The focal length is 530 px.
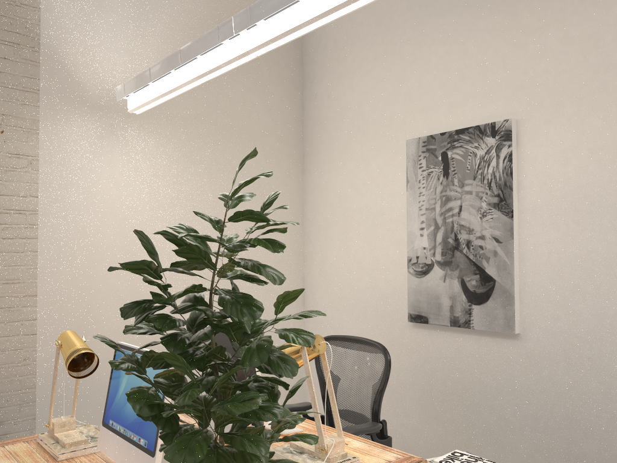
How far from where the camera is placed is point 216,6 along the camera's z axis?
382 centimetres

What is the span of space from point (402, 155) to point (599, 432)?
1951mm

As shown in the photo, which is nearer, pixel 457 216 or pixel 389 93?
pixel 457 216

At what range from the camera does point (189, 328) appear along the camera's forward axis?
130 cm

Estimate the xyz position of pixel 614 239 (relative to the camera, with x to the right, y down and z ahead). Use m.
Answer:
(1.48, 0.00, 2.59)

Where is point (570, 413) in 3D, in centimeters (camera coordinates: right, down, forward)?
(134, 89, 273)

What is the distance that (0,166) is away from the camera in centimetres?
289

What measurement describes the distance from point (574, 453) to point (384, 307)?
1.40 meters

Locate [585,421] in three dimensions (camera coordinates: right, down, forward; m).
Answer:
(1.39, 0.91, 2.67)

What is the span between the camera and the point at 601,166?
264cm

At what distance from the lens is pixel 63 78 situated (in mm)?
3119

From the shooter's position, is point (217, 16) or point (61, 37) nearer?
point (61, 37)

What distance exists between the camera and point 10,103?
2931mm

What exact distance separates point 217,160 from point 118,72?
0.86 meters

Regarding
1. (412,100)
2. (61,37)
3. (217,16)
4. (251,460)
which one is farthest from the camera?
(217,16)

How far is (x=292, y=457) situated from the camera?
210 cm

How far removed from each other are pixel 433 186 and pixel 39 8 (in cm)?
253

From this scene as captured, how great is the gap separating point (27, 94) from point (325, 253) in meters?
2.24

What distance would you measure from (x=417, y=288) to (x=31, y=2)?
2.83 m

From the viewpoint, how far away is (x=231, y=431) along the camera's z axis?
117 cm

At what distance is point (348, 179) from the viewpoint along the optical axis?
12.9 feet

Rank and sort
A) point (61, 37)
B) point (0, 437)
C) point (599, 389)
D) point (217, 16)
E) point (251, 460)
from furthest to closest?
point (217, 16) > point (61, 37) > point (0, 437) > point (599, 389) > point (251, 460)

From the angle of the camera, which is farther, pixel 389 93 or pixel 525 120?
pixel 389 93
